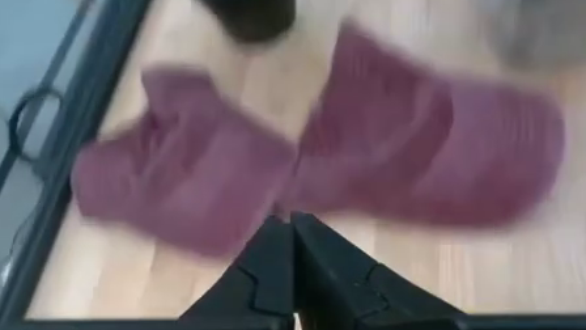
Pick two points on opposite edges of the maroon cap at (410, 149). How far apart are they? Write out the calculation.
Physical size ~ 19.3 cm
Opposite edges: (313, 114), (543, 197)
Apparent size = sqrt((543 - 313)**2 + (197 - 114)**2) = 245 px
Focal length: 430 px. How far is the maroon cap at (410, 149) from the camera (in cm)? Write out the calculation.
Depth = focal length * physical size / apparent size = 430 * 19.3 / 245 = 33.9 cm
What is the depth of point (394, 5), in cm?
44.5
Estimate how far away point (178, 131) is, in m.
0.367
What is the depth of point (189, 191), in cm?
35.6
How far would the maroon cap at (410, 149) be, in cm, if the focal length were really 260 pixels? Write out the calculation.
Depth = focal length * physical size / apparent size = 260 * 19.3 / 245 = 20.5 cm
